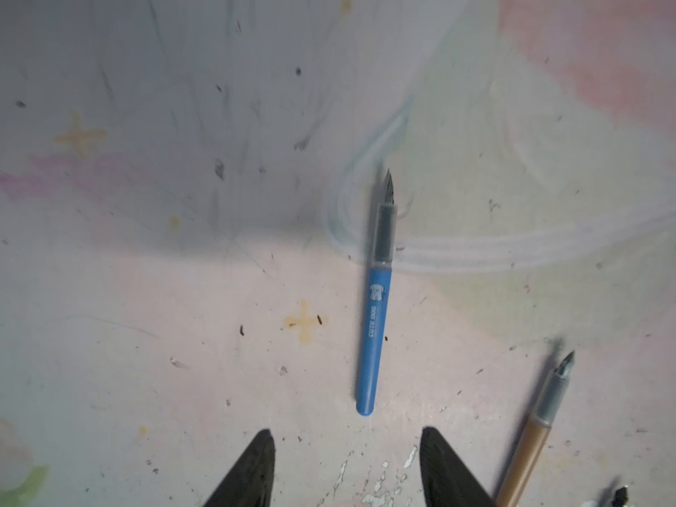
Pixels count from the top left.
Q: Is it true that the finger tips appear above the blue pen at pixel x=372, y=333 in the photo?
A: no
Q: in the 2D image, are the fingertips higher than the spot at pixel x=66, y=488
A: yes
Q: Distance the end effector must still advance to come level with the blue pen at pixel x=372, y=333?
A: 6.2 cm
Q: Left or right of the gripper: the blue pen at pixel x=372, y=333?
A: right
